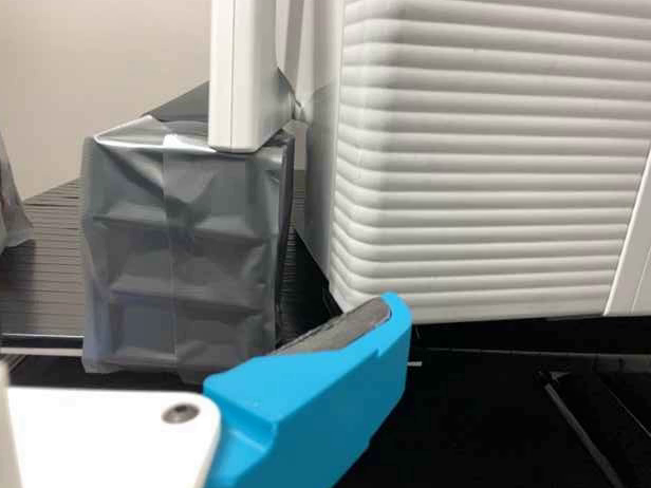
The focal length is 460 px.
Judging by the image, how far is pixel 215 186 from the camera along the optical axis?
0.662ft

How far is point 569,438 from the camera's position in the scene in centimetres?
36.8

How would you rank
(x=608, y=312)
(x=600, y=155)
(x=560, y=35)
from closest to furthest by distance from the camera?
(x=560, y=35)
(x=600, y=155)
(x=608, y=312)

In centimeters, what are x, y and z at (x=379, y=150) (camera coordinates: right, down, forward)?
(2.2, -3.7, 18.2)

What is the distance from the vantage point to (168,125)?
211 mm

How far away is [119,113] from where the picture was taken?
740 mm

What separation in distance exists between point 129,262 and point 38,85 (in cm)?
68.4

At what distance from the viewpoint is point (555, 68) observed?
7.07 inches

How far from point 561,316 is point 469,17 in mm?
142

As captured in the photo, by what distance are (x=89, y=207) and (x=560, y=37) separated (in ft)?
0.67

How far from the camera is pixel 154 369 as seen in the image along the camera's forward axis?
239mm

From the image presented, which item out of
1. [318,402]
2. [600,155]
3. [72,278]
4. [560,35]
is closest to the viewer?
[318,402]

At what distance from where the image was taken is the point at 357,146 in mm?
187

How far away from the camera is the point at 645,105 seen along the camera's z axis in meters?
0.19

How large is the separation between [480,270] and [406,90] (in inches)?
3.32

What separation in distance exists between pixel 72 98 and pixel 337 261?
0.70m

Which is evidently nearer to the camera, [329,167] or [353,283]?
[353,283]

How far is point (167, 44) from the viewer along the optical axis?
698mm

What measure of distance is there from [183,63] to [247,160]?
589 mm

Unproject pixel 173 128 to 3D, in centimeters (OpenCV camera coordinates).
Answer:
(-6.8, -5.2, 21.0)

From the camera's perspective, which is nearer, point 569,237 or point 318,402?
point 318,402

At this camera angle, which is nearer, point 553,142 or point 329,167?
point 553,142

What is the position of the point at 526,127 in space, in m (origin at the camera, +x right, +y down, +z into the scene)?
(0.080, -0.047, 0.186)
